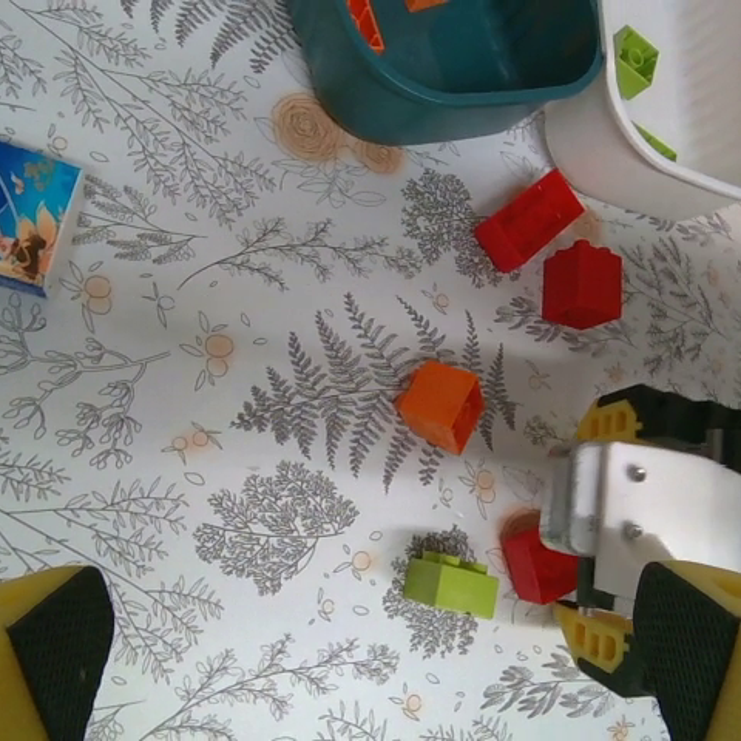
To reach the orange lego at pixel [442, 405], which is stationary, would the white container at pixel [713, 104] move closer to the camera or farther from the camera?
Closer.
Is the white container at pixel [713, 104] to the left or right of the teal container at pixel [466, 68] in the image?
Right.
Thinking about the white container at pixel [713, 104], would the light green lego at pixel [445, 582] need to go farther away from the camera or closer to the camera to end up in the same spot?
Farther.
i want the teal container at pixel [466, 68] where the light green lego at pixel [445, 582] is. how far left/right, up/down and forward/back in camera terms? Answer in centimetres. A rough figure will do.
Left 3 centimetres, down 28 centimetres, back 10 centimetres.
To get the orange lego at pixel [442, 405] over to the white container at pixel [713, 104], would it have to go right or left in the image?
Right.
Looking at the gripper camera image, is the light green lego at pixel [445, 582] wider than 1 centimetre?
Yes.
